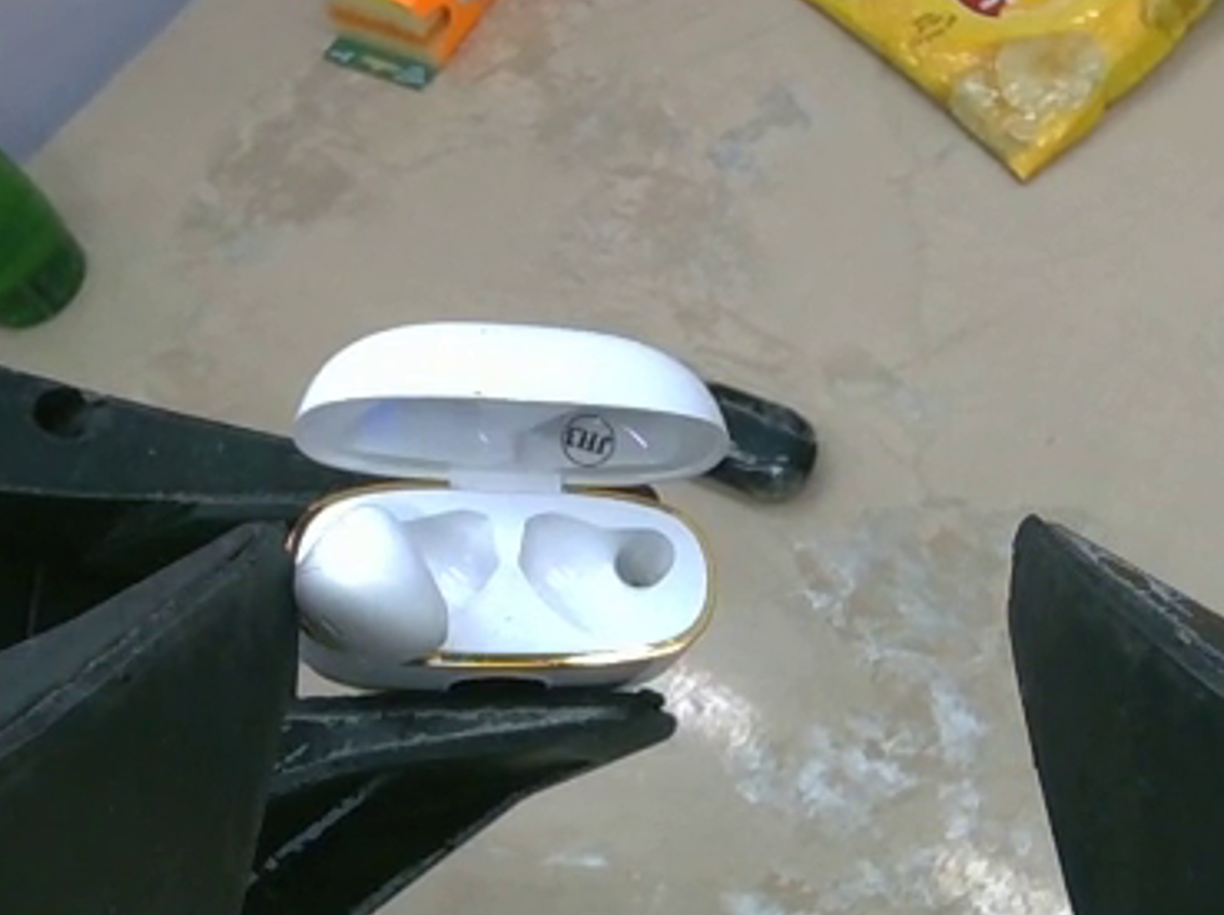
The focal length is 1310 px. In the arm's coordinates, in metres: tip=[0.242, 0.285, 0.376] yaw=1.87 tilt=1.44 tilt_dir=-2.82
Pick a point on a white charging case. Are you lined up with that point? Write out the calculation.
White charging case: pixel (502, 439)
Spot straight below the gripper: (678, 605)
Error right in the image: about -0.018 m
Error up in the image: about 0.016 m
Image right, in the arm's axes = (cos(yaw), sin(yaw)) = (cos(1.87), sin(1.87)) = (-0.295, 0.956)
Image up, in the arm's axes = (-sin(yaw), cos(yaw)) = (-0.956, -0.295)
Move = error right * image right + error up * image up = -0.018 * (-0.295, 0.956) + 0.016 * (-0.956, -0.295) = (-0.010, -0.022) m
New position = tip + move = (0.242, 0.285) + (-0.010, -0.022) = (0.232, 0.263) m
Length of the move = sqrt((-0.010)^2 + (-0.022)^2) = 0.024 m
Lined up (within 0.02 m)? 0.024 >= 0.02, so no
